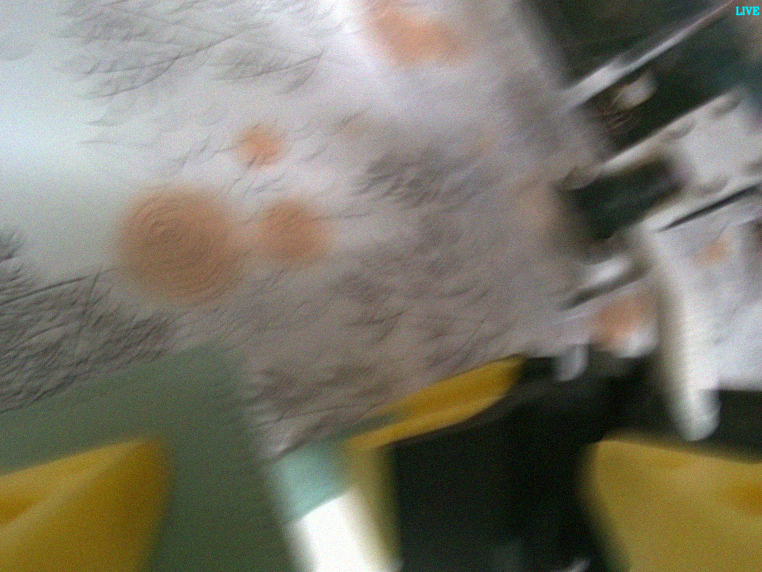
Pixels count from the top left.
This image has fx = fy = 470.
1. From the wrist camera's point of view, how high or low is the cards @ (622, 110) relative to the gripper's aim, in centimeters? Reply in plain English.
Looking through the wrist camera, the vertical separation between the gripper's forward line and the cards @ (622, 110) is 4.9 cm up.
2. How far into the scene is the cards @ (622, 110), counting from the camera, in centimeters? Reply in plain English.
The range from the camera to the cards @ (622, 110) is 24.5 cm.
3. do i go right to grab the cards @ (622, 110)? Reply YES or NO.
YES.
